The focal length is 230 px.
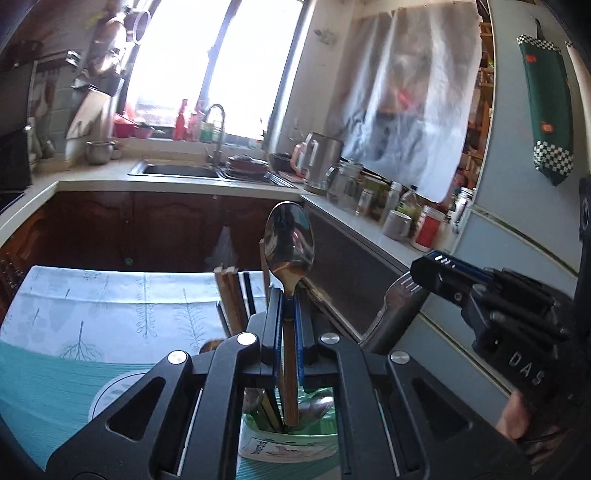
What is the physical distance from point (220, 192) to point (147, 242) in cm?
36.1

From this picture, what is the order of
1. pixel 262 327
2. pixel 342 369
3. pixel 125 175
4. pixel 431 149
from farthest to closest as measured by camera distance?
pixel 431 149 → pixel 125 175 → pixel 262 327 → pixel 342 369

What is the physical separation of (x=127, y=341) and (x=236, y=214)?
0.716 metres

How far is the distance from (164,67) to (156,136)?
19.00 inches

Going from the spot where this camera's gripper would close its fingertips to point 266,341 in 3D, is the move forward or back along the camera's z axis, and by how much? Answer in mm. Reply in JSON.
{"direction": "back", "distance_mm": 52}

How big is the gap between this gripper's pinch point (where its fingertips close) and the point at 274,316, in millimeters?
38

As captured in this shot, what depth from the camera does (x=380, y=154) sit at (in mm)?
1048

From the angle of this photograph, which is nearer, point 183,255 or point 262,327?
point 262,327

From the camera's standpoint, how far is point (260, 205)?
3.187 feet

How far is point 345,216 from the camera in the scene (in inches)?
34.31

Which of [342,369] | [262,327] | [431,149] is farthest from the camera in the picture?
[431,149]

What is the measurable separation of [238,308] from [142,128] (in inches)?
54.47

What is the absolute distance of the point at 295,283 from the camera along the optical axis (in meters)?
0.121

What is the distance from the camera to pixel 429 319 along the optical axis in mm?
514

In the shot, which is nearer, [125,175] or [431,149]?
[125,175]

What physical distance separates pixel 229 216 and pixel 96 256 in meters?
0.614

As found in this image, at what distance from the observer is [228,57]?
3.774 feet

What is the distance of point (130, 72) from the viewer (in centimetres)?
86.7

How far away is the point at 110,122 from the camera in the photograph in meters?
0.877

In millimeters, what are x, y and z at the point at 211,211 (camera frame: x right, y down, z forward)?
(-316, -87, 871)

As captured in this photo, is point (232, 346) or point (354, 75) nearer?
point (232, 346)

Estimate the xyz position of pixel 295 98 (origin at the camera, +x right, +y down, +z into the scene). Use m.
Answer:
(0.037, -0.910, 1.345)

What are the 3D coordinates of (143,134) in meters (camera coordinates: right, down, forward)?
(-0.868, -0.580, 1.041)

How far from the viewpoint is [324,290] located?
0.883 m

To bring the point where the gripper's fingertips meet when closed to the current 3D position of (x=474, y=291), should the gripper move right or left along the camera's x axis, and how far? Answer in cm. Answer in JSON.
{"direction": "right", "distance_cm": 8.2}

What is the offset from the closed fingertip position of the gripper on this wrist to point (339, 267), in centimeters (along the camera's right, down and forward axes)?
(18.2, 9.2, 68.6)

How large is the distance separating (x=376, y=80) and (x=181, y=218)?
126.3cm
